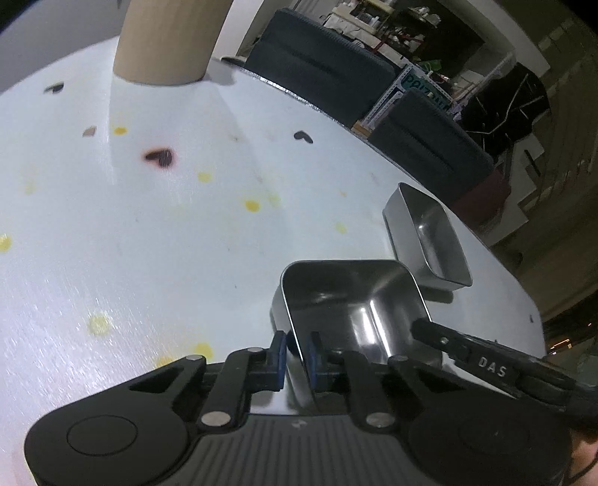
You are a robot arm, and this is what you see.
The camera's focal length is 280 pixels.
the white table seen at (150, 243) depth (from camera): 0.18 metres
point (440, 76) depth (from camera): 1.26 metres
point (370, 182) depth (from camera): 0.35 metres
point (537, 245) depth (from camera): 2.05 metres
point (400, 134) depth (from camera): 0.66 metres
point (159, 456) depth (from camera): 0.04 metres
